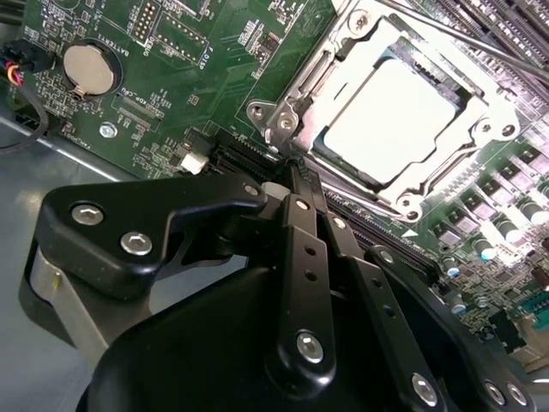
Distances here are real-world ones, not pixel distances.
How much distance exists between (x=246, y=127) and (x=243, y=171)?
2.0 cm

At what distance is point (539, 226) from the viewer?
0.176 meters

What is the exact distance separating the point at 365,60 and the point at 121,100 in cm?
10.5

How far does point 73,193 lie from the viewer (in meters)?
0.078

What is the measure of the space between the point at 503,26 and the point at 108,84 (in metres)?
0.155

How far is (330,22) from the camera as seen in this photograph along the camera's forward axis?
0.128m

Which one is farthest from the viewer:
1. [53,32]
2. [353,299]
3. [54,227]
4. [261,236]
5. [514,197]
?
[514,197]

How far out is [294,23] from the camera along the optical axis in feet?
0.424

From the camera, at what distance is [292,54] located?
0.445 ft

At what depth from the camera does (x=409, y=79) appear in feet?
0.426

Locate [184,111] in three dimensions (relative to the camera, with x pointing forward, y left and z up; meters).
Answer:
(0.151, 0.040, 0.041)

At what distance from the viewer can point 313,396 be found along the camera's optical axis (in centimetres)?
6.2

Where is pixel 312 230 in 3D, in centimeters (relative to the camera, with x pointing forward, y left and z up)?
(10.9, -1.3, -0.9)

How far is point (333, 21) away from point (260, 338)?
11.4 centimetres

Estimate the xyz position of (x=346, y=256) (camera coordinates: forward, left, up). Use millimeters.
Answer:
(105, -23, -16)

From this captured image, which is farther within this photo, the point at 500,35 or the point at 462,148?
the point at 462,148

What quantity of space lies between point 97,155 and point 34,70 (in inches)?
1.74

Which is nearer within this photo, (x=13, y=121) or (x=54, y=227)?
(x=54, y=227)

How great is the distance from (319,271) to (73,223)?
0.192 feet

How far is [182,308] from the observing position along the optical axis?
7.0cm

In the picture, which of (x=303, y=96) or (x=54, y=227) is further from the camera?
(x=303, y=96)

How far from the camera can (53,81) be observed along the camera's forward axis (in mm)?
146

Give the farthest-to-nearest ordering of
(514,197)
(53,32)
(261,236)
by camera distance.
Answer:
1. (514,197)
2. (53,32)
3. (261,236)
